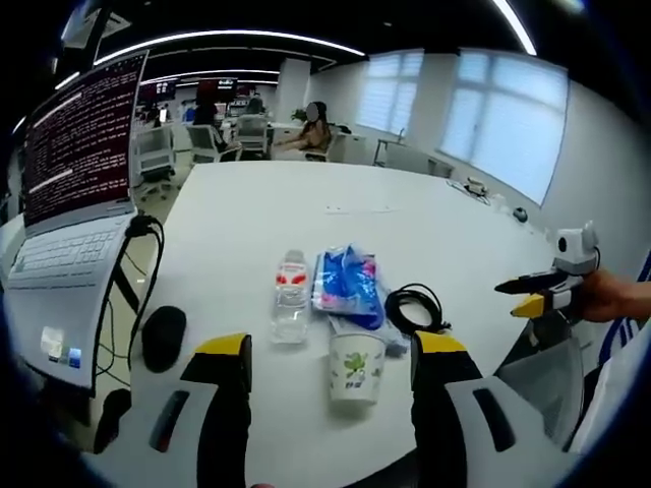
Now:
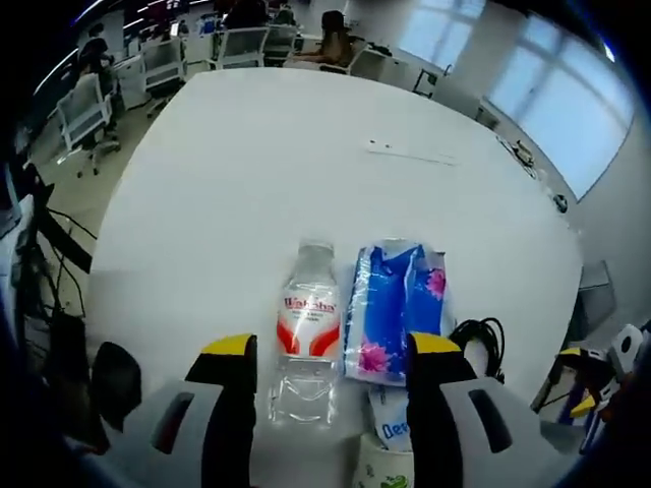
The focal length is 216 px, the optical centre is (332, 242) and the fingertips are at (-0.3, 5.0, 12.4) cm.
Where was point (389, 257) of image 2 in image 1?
[334, 256]
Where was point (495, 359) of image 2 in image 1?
[437, 313]
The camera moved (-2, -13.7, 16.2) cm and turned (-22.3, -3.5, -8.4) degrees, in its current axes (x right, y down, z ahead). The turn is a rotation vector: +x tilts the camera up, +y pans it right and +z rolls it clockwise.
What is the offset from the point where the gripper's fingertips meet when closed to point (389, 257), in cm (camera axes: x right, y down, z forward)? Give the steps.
Match in image 1: (334, 256)
Lens distortion: small
Without the rotation = (334, 256) rotated by (22.3, 3.5, 8.4) degrees = (352, 171)
Shift in y = 171 - 257 = -86 px
Pixels from centre = 171 - 242 = -71 px
Depth = (focal length * move down - pixels from centre * move ahead) / shift = (216 * (-13.7) - (-71) * 16.2) / (-86) = (-2959.2 - (-1150.2)) / (-86) = -1809 / (-86) = 21.0 cm
Right of the camera ≈ 5.7 cm
Down from the camera ≈ 1.5 cm
Offset = (right, down, depth) - fingertips = (5.7, 1.5, 21.0) - (-0.3, 5.0, 12.4) = (6.0, -3.5, 8.6) cm
Is that point where the fingertips would close? no
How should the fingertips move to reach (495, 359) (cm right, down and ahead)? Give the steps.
Match in image 1: (437, 313)
Lens distortion: too large to triangulate
Depth ≈ 19.1 cm
Right of the camera ≈ 21.8 cm
Down from the camera ≈ 15.5 cm
Offset = (right, down, depth) - fingertips = (21.8, 15.5, 19.1) - (-0.3, 5.0, 12.4) = (22.1, 10.5, 6.7) cm
Is that point where the fingertips would close? no
